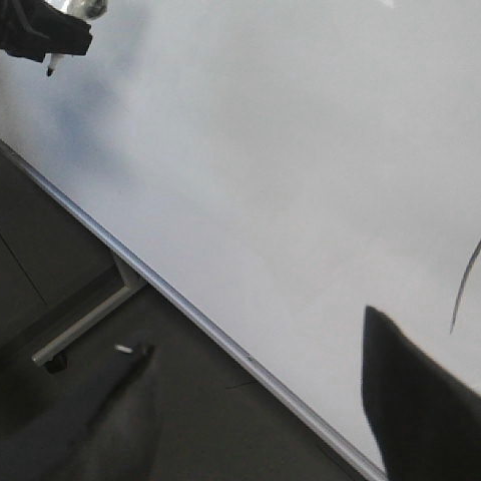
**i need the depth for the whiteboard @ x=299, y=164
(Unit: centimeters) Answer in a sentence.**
From the lens, the whiteboard is about 43.2 centimetres away.

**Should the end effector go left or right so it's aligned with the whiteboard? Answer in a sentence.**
The lateral correction needed for the whiteboard is to the right.

